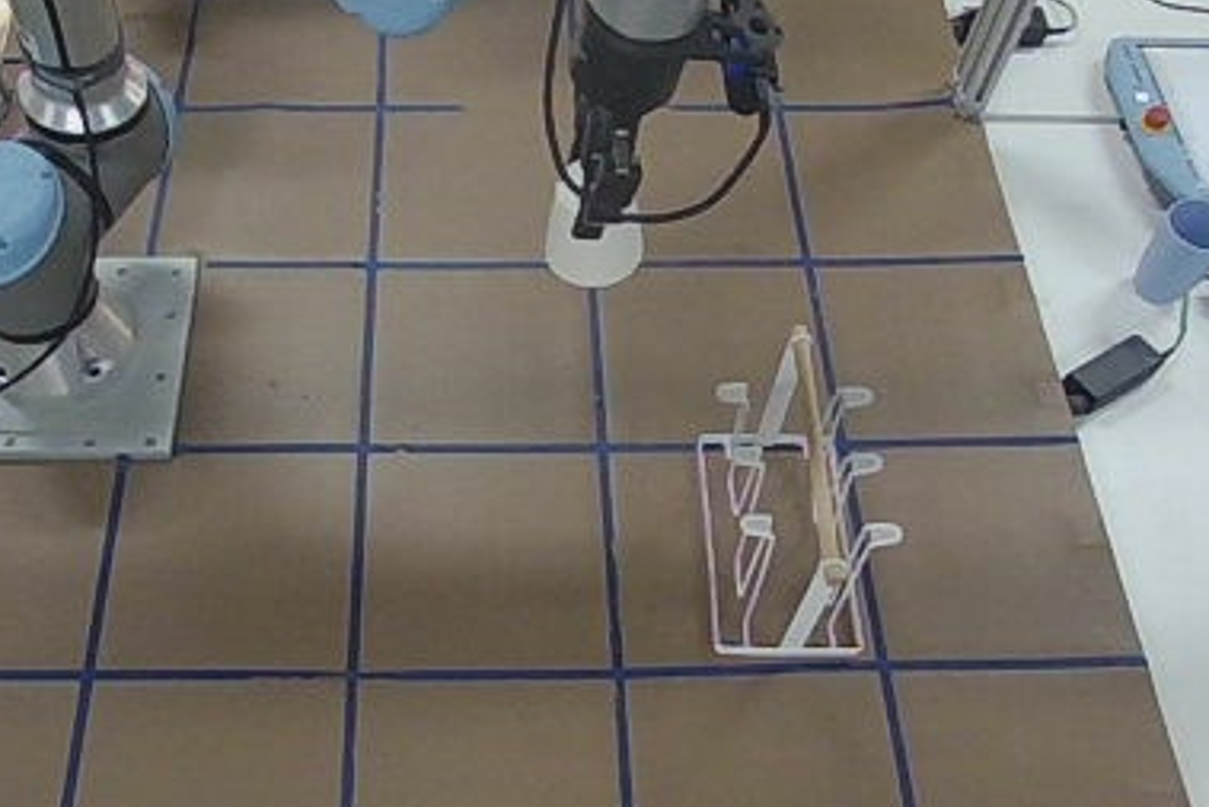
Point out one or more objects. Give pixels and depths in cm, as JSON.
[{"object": "white wire cup rack", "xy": [786, 553], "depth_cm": 111.7}, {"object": "black power adapter", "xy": [1086, 384], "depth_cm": 128.0}, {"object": "blue cup on desk", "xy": [1188, 237], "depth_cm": 129.9}]
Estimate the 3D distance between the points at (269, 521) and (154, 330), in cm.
25.8
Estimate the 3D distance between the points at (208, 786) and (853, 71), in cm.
112.8
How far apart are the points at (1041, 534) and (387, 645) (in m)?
0.633
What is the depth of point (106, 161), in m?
1.087
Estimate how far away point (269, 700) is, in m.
1.054
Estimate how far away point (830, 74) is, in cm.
144.8
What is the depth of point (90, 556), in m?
1.125
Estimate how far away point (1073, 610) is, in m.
1.087
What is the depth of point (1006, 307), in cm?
126.4
